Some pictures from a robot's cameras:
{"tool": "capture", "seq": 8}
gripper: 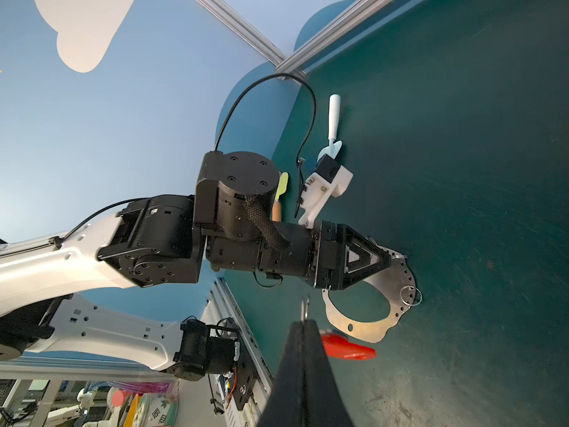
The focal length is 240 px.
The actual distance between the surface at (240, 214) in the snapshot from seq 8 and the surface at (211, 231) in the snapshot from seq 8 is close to 3.6 centimetres.
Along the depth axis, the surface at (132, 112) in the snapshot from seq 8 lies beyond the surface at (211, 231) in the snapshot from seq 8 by 43.3 centimetres.
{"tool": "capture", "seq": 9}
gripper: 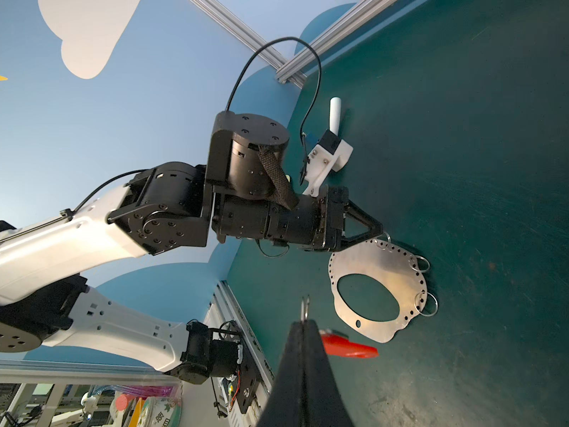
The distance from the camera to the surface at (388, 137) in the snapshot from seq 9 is 39.3 centimetres.
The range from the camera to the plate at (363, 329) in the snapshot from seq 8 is 31.8 centimetres.
